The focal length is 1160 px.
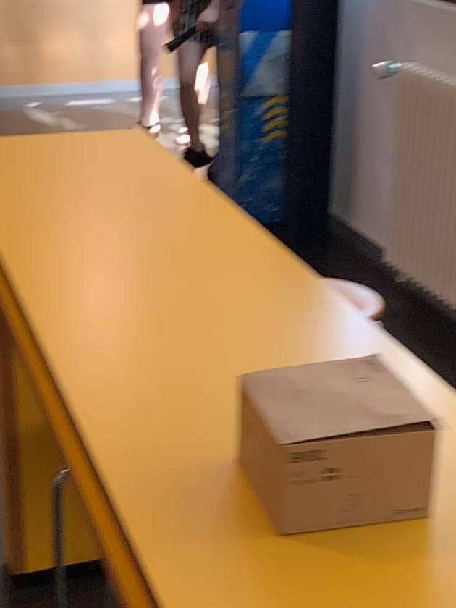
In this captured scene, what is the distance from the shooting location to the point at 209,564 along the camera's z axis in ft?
3.76

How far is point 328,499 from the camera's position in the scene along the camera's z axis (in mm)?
1197

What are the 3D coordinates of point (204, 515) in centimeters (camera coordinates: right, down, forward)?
(-3, 22, 123)

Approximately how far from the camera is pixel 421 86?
13.2 feet

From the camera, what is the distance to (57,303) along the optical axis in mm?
1805

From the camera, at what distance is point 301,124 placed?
4719 millimetres

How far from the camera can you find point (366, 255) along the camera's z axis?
14.7ft

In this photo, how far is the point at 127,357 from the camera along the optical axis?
1610 millimetres

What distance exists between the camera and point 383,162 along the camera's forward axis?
4.46 meters

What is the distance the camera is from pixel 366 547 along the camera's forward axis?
1186 mm

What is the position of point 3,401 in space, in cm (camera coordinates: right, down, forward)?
(-50, 22, 257)
